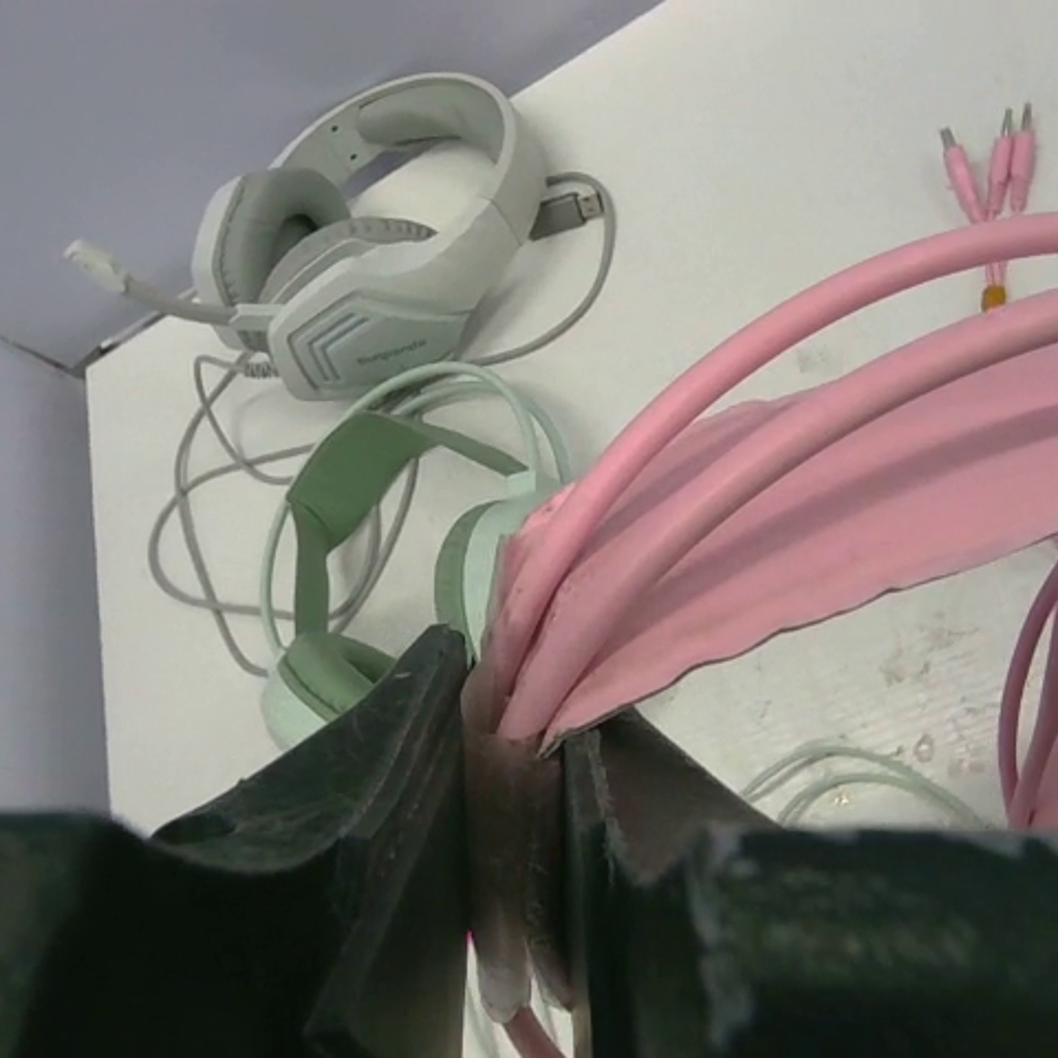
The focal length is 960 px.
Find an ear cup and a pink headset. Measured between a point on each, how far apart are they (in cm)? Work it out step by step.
Ear cup: pixel (342, 241), depth ≈ 48.5 cm
Pink headset: pixel (977, 430), depth ≈ 10.3 cm
Gap across the image ≈ 20.6 cm
Depth gap = 48.5 − 10.3 = 38.2 cm
Straight-line distance = √(gap across the image² + depth gap²) = √(20.6² + 38.2²) = 43.4 cm
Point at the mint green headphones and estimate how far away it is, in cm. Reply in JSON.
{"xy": [329, 666], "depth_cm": 41.7}
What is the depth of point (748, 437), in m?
0.10
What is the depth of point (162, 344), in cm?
68.4
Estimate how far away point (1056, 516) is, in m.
0.10
